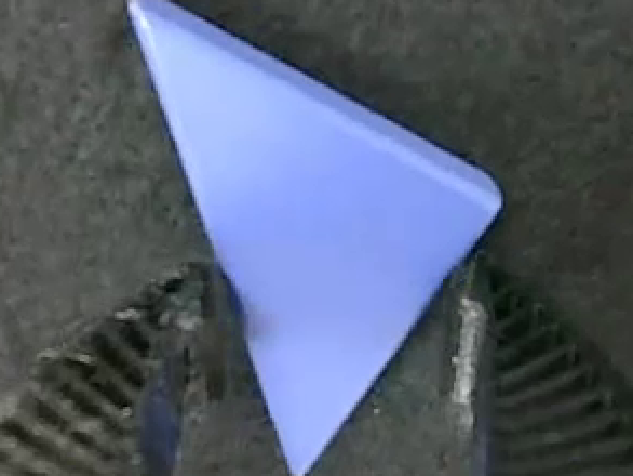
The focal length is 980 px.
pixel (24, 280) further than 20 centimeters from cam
No.
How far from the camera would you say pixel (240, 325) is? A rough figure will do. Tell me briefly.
Around 13 centimeters.
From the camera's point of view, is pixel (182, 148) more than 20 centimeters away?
No.
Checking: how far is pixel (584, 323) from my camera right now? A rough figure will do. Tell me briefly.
The depth is 13 centimeters.
